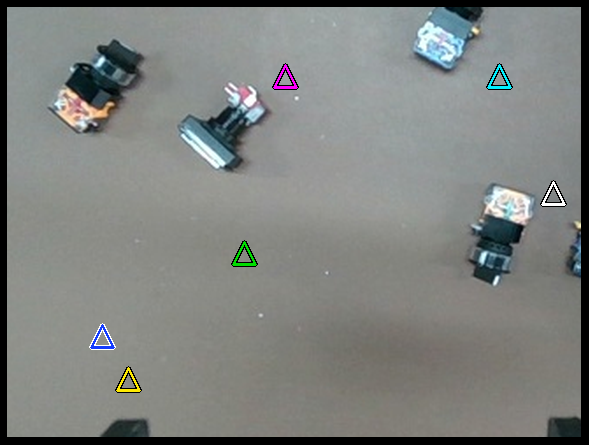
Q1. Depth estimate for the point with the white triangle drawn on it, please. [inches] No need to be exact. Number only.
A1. 21

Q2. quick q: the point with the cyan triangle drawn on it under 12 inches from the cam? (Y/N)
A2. N.

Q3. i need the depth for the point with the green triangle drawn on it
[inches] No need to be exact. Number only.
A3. 23

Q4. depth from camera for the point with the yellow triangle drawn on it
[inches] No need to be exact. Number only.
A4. 24

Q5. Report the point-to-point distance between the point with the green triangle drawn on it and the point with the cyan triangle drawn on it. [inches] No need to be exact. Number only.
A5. 10

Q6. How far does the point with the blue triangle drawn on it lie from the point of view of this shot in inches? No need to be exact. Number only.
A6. 24

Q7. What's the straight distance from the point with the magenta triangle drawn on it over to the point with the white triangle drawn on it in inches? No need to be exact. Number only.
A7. 9

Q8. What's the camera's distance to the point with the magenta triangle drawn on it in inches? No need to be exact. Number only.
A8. 22

